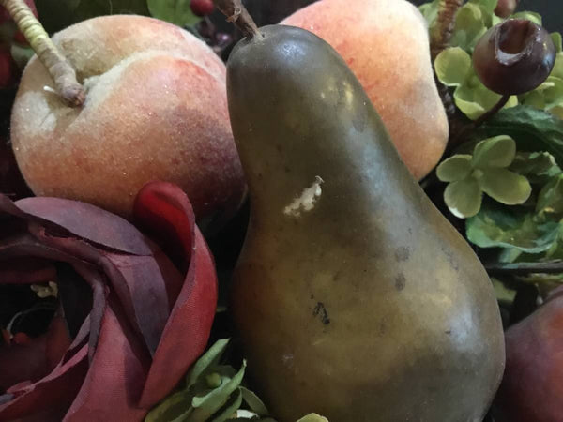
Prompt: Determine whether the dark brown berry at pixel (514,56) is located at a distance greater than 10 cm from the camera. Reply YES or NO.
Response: YES.

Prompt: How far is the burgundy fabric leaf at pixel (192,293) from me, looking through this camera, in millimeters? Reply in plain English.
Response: The distance from the camera to the burgundy fabric leaf at pixel (192,293) is 236 mm.

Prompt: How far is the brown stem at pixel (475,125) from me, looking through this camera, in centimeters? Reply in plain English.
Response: The brown stem at pixel (475,125) appears at a camera distance of 31 cm.

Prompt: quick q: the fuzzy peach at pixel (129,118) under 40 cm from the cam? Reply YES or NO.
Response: YES.

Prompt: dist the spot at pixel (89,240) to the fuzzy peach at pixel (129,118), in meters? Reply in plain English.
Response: The 3D distance between the spot at pixel (89,240) and the fuzzy peach at pixel (129,118) comes to 0.04 m.

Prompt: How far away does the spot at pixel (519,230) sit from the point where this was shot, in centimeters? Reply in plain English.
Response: The spot at pixel (519,230) lies at roughly 31 cm from the camera.

